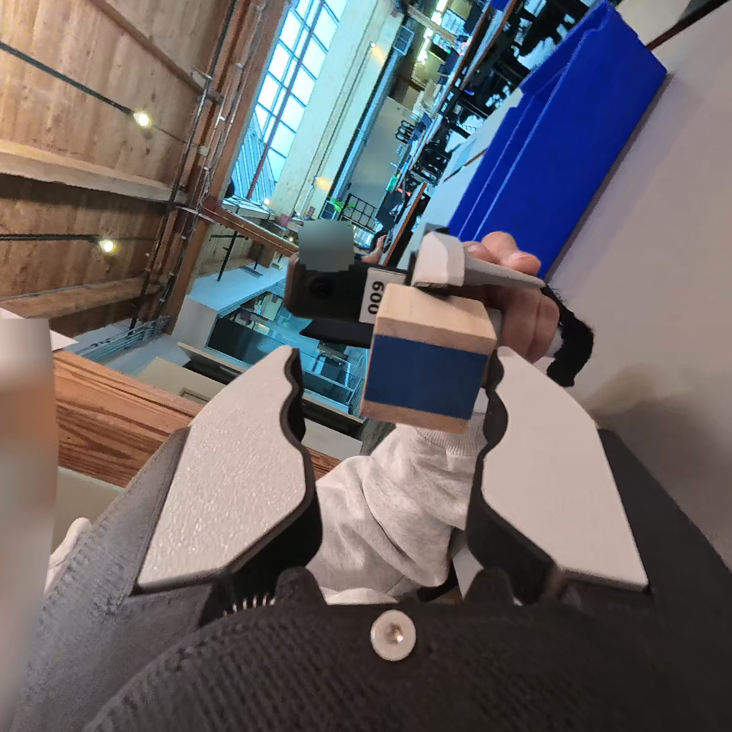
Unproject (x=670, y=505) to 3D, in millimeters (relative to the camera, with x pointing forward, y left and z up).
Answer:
(67, -58, -26)

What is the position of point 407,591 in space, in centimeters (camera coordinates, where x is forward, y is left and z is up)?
(41.5, -4.9, -25.1)

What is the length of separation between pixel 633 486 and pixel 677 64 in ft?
1.732

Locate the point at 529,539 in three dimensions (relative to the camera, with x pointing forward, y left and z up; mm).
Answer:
(63, -28, -30)

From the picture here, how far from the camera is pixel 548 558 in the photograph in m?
0.060

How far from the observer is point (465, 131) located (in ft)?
15.437

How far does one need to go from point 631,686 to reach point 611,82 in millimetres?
527

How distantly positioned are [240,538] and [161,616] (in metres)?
0.014

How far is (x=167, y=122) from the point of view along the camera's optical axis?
4402mm

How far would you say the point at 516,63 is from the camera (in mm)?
3330

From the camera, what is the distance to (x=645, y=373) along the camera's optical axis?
246 mm

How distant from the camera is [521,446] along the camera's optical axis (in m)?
0.082

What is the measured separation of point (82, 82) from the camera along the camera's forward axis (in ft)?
10.596

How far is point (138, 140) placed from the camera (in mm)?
4132

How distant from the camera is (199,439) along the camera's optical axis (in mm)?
90

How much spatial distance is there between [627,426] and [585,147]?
325 millimetres

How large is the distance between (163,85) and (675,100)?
16.633 ft

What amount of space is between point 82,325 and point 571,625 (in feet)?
17.560
